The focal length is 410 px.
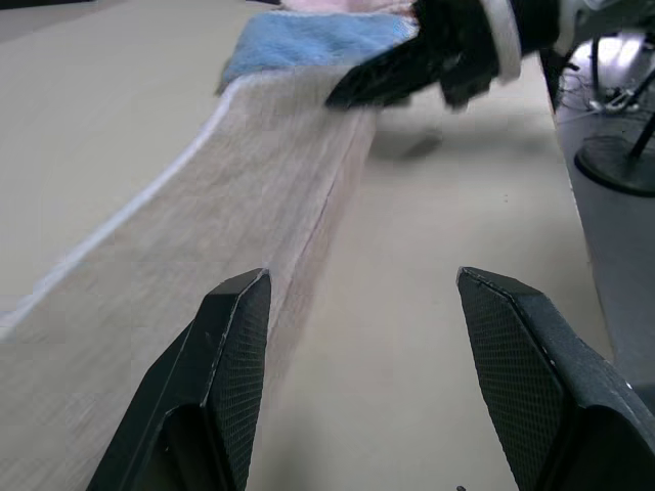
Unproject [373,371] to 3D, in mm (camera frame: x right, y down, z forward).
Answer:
(17, 47, 150)

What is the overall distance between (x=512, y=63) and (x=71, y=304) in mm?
239

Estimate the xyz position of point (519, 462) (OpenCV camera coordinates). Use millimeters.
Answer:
(34, 39, 72)

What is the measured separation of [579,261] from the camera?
0.659ft

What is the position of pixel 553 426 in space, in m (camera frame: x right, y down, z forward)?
(0.035, 0.028, 0.061)

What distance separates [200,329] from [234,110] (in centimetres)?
25.0

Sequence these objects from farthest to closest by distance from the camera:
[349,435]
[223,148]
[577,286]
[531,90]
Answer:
1. [531,90]
2. [223,148]
3. [577,286]
4. [349,435]

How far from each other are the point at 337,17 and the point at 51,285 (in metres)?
0.339

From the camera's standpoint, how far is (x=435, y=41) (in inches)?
8.68

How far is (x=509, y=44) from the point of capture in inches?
8.02

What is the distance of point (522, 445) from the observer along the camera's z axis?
7.0 cm

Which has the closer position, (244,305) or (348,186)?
(244,305)

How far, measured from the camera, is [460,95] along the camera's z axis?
0.744 feet

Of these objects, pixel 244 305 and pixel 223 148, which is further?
pixel 223 148

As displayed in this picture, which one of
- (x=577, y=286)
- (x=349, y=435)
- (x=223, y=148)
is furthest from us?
(x=223, y=148)

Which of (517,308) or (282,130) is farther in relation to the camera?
(282,130)

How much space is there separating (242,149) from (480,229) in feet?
0.493

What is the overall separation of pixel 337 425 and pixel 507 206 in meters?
0.163

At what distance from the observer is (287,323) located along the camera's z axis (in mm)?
161

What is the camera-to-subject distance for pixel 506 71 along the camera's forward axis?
0.212 m

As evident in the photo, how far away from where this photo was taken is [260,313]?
93 millimetres

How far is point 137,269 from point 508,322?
15.8 centimetres

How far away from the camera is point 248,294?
8.4 cm
